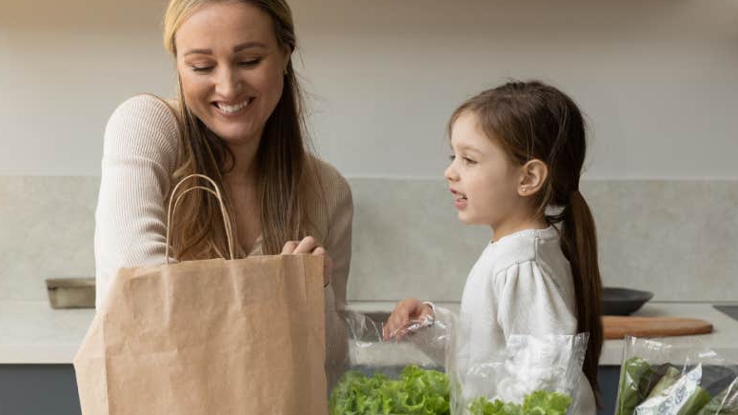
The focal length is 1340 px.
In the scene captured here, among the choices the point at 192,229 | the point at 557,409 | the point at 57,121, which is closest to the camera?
the point at 557,409

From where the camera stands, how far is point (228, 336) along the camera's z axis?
54.1 inches

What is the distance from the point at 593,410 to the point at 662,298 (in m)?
1.77

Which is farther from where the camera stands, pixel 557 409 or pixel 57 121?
pixel 57 121

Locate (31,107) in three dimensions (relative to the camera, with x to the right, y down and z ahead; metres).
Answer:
(-0.80, -0.24, 3.18)

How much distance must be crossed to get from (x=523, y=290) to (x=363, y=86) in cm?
145

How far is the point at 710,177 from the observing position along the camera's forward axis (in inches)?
133

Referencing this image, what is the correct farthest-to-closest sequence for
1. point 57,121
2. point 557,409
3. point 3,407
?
point 57,121, point 3,407, point 557,409

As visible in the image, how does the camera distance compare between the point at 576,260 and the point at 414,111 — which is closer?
the point at 576,260

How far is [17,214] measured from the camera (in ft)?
10.4

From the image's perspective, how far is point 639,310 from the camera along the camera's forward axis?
3165 mm

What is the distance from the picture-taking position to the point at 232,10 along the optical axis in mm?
1769

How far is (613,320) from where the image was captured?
9.76 feet

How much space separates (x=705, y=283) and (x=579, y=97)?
1.85ft

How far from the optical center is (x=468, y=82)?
10.8 feet

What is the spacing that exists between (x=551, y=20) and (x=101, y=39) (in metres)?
1.09

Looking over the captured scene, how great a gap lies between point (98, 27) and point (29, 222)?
50 centimetres

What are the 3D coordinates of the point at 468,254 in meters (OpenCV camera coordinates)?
(0.25, 0.12, 3.30)

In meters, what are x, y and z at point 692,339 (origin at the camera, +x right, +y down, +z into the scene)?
(0.69, 0.28, 2.86)

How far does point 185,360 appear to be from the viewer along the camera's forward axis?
4.47 ft

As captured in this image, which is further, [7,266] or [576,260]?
[7,266]

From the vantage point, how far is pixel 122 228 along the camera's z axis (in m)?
1.69

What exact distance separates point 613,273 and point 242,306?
210 cm
